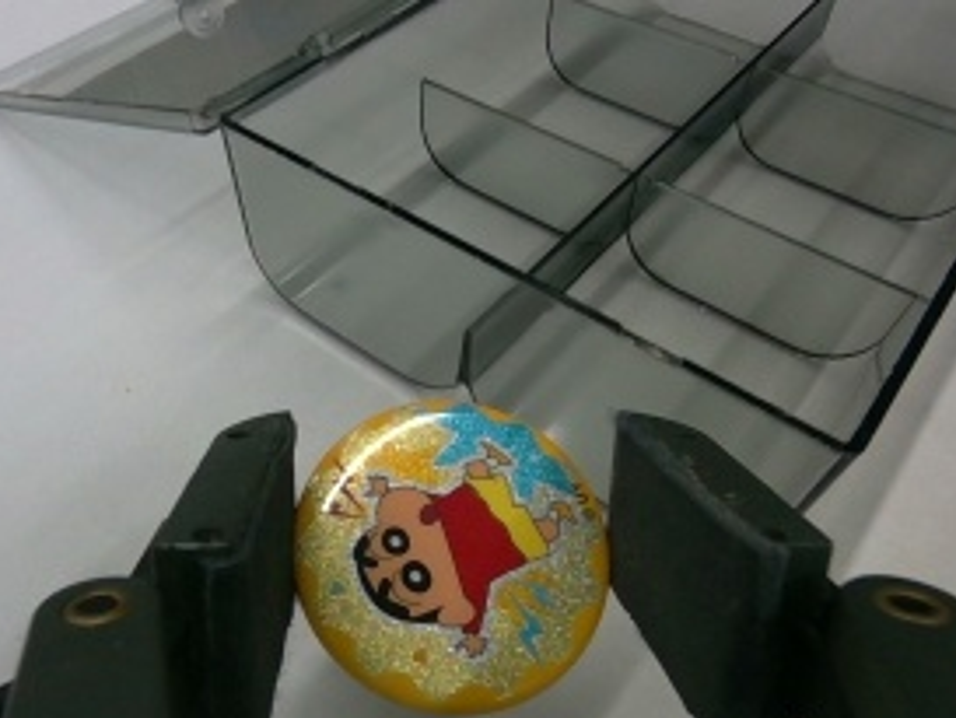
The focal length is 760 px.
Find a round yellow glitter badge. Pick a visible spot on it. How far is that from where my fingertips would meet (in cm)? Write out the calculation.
Where the fingertips would meet: at (456, 471), depth ≈ 11.4 cm
Round yellow glitter badge: at (449, 548), depth ≈ 8.8 cm
Forward = object depth - fingertip depth = 8.8 - 11.4 = -2.6 cm
Right of the fingertips ≈ -0.3 cm
Down from the fingertips ≈ 0.7 cm
Total distance = √(forward² + right² + down²) = √((-2.6)² + (-0.3)² + 0.7²) = 2.7 cm
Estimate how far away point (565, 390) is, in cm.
12.7
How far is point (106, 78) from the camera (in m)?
0.237
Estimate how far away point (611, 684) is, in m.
0.125
